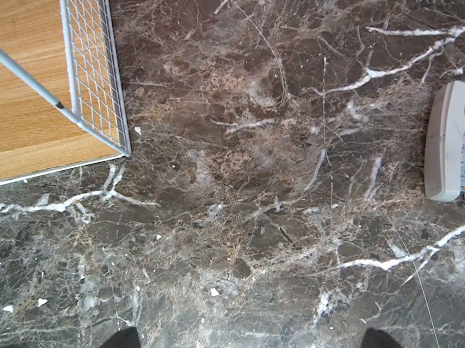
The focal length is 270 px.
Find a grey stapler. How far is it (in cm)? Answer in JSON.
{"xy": [459, 158], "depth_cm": 23.3}
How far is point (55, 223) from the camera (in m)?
0.246
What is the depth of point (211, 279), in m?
0.243
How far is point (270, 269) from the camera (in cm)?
24.6
